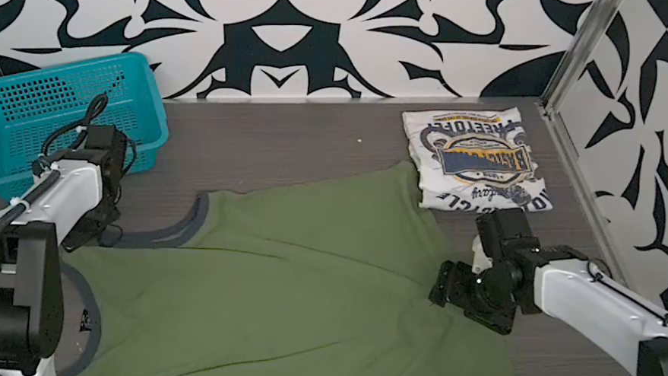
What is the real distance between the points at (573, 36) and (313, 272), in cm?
71.9
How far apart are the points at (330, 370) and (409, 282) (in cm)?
21.0
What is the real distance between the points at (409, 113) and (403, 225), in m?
0.263
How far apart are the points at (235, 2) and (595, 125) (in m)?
0.740
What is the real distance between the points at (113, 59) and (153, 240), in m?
0.392
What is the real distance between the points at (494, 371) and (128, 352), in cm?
55.3
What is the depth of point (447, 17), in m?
1.138
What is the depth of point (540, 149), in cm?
119.9
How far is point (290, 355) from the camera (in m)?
0.883
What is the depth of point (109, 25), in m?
1.135
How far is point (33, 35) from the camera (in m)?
1.150
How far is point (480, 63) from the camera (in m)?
1.209
